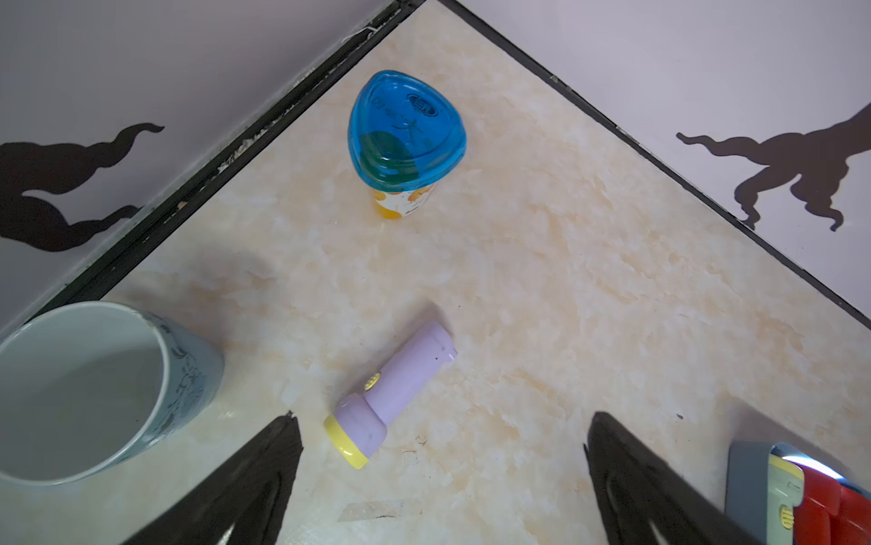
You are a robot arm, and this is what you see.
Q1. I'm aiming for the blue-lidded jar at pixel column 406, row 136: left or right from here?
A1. Left.

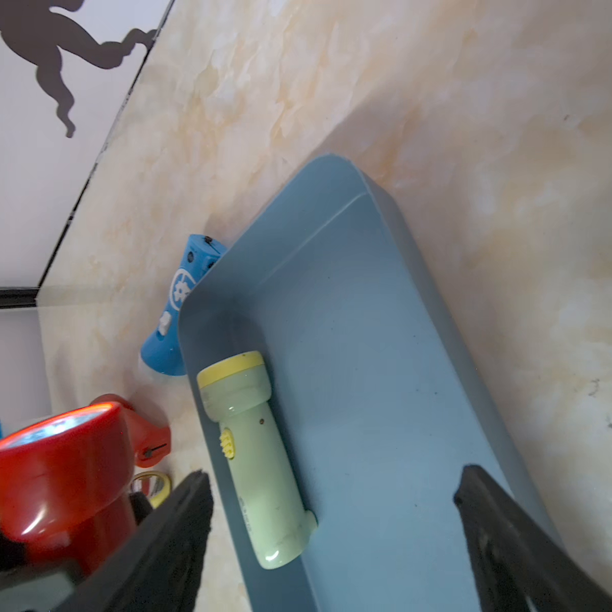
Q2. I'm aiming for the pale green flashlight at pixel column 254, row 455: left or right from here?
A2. Left.

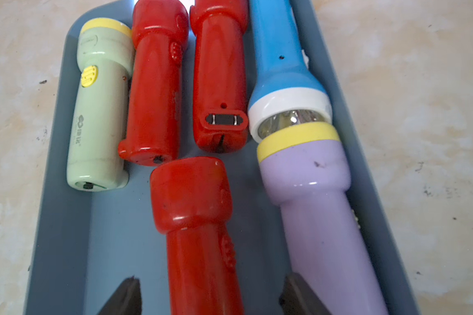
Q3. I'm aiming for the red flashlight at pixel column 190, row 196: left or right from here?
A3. Left.

